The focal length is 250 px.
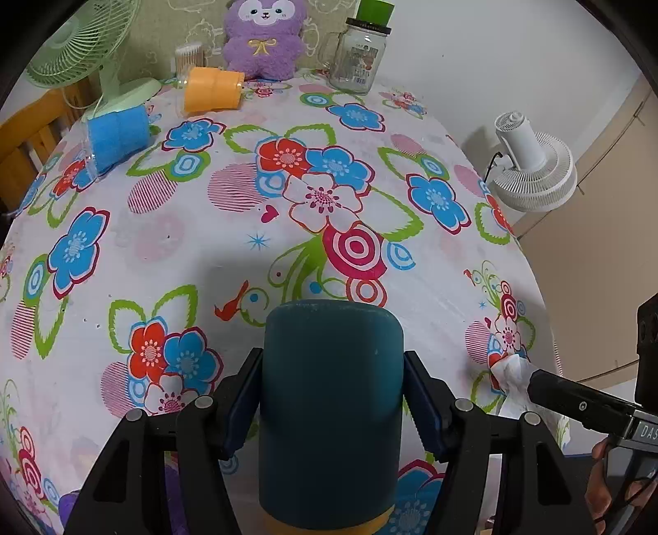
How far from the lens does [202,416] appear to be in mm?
67

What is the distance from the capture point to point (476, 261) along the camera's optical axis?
8.72 inches

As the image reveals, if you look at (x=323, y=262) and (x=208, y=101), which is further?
(x=208, y=101)

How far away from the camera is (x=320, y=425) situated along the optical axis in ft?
0.258

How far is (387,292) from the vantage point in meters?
0.183

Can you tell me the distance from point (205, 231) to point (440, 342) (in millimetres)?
197

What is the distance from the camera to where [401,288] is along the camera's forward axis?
18.8 cm

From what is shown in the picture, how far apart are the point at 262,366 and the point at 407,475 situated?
12.6 cm

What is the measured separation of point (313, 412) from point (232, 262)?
124 millimetres

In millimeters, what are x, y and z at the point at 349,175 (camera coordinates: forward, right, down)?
(231, 17, -109)

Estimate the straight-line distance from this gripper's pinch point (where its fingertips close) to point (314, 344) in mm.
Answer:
46

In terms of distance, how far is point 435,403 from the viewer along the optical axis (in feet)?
0.252

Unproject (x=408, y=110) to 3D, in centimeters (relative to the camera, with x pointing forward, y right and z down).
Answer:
(35.6, 13.7, -31.6)

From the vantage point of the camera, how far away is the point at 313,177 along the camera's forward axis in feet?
0.721

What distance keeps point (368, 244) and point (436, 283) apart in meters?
0.066

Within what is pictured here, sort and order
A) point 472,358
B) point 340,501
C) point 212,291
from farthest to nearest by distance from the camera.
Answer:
1. point 472,358
2. point 212,291
3. point 340,501

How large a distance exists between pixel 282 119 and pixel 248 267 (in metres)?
0.212

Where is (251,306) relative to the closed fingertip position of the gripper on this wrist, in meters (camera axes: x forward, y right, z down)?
(0.028, -0.052, -0.022)

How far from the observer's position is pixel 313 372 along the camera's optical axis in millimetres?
84

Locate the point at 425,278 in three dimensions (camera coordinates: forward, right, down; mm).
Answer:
(197, 77, -7)

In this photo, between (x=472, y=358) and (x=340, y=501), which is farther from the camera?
(x=472, y=358)

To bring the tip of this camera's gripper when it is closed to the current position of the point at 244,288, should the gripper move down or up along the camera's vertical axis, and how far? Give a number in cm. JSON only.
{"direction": "up", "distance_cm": 3.4}

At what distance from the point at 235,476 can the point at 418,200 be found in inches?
10.95

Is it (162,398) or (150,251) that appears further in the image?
(150,251)

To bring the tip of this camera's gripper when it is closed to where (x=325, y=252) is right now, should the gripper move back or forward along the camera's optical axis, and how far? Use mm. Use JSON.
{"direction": "forward", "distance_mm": 56}

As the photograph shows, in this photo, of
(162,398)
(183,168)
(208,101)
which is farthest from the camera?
(208,101)

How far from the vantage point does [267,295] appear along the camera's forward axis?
0.538 ft
